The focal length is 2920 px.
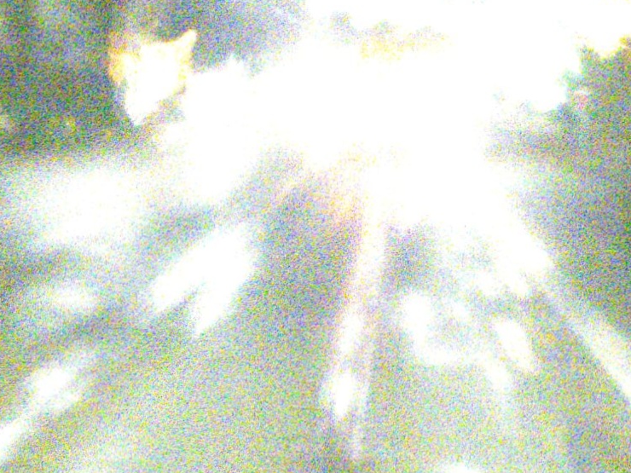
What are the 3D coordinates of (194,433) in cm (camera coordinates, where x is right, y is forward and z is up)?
(-53, 1296, -86)

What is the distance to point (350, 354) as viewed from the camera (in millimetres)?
17237

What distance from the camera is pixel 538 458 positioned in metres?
12.2

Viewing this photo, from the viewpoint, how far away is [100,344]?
18.0 meters

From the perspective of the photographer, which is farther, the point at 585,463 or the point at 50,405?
the point at 50,405

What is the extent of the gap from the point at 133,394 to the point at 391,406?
138 centimetres

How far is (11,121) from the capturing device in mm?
66314

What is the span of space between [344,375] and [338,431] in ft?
9.02

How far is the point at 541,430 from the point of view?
13.2 m

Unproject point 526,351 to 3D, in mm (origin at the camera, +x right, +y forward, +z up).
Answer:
(1249, 17318, -677)

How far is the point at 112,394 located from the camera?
1485 cm

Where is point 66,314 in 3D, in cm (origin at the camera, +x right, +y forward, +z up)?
(-165, 1950, -51)

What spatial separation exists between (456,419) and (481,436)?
623mm

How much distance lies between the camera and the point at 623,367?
53.1ft

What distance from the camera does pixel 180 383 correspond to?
594 inches

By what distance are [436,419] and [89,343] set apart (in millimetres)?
4526

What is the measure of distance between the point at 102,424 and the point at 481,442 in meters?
1.80

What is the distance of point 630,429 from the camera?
526 inches

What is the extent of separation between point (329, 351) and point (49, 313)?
327cm
